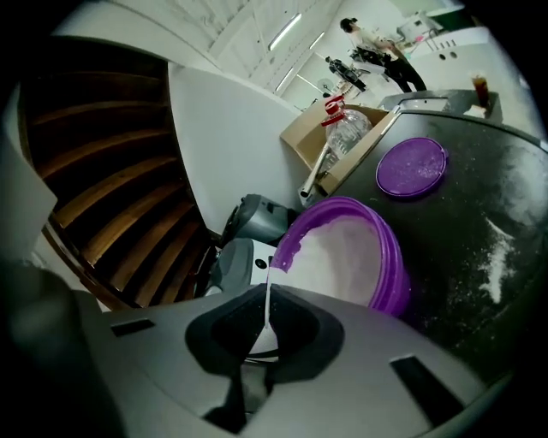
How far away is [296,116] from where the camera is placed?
3.245ft

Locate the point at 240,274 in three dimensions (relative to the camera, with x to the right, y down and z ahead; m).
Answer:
(-0.106, 0.181, 0.427)

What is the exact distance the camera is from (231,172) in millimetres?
1278

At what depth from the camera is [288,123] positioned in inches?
40.34

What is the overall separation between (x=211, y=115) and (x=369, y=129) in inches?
49.74

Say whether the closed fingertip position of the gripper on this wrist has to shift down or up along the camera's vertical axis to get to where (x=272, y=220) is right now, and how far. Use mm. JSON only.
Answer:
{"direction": "up", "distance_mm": 68}

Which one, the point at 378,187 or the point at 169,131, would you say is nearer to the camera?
the point at 378,187

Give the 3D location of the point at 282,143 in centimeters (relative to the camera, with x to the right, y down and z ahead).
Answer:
(11.9, -76.0, 112.8)

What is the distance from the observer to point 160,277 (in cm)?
90.9

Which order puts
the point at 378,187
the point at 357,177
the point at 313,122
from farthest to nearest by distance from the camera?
1. the point at 313,122
2. the point at 357,177
3. the point at 378,187

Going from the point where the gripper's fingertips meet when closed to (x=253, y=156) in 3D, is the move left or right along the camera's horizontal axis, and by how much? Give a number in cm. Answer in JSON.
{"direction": "left", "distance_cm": 16.7}

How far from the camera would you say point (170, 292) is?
3.326 feet

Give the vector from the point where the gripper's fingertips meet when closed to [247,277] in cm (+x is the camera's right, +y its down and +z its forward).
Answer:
(-7.2, 14.0, 32.1)

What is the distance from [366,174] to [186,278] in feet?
5.531

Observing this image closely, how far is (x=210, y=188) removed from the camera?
136.8 cm

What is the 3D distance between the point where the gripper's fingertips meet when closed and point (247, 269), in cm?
37.6

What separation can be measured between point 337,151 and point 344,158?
19.8 cm

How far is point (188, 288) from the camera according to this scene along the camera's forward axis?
129.3 cm

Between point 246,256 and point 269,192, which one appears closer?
point 246,256

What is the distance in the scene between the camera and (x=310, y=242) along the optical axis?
7.67 inches

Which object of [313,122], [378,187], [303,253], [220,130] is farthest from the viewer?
[220,130]

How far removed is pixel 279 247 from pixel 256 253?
36.9 centimetres

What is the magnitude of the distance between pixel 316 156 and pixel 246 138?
67.1 centimetres

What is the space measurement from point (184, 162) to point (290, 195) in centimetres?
122.8

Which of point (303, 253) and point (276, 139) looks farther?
point (276, 139)

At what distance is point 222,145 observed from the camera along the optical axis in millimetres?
1112

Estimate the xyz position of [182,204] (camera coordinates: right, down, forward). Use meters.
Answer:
(-0.997, -0.208, 1.304)
